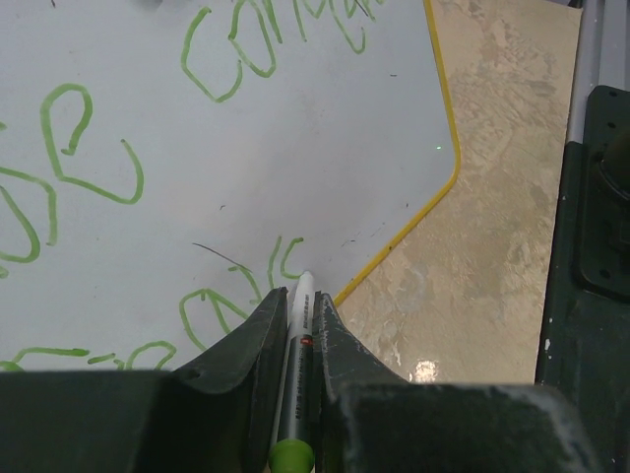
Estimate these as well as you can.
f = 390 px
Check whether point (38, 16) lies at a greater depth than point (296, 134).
no
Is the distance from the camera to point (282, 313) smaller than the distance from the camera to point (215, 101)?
yes
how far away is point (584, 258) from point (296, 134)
~0.200 meters
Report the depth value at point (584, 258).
I'd estimate 0.243 meters.
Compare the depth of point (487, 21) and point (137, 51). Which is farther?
The farther one is point (487, 21).
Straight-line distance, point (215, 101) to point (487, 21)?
Somewhere around 0.361 meters.
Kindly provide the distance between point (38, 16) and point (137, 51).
Estimated: 0.028 meters.
